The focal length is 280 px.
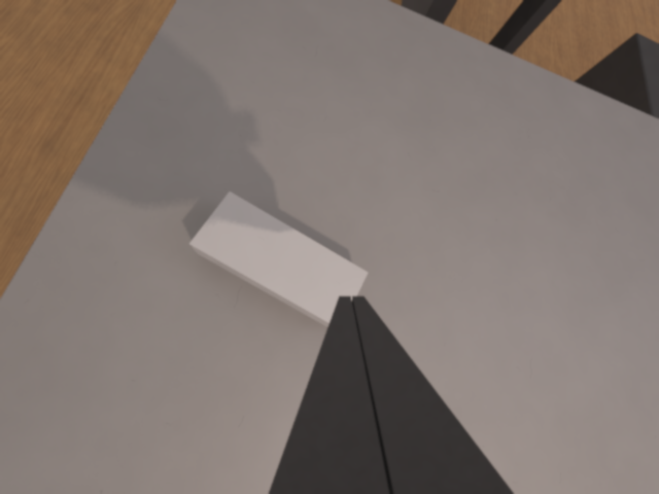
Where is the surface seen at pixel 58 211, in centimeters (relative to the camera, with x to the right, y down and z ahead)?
(-20.3, -2.7, 21.1)

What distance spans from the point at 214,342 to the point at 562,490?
31.8 centimetres

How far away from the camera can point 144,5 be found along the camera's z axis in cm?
112.0

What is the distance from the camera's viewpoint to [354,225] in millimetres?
263

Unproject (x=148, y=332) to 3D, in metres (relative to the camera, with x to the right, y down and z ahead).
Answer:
(-0.130, 0.062, 0.203)

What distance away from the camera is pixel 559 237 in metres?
0.32

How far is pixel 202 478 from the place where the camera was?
18.8 centimetres

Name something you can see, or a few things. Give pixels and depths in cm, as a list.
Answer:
- block (277, 258): 20.9 cm

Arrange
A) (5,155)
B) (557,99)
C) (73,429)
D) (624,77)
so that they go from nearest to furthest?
(73,429)
(557,99)
(5,155)
(624,77)

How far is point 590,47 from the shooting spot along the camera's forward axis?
70.10 inches

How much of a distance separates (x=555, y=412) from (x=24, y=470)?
0.40 meters

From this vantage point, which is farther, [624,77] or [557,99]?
[624,77]

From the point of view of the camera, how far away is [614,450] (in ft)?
0.86

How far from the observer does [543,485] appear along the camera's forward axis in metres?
0.24

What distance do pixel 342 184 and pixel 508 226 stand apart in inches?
7.40

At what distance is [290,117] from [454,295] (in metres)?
0.23

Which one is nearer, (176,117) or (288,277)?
(288,277)

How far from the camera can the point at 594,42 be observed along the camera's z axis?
180.8 centimetres
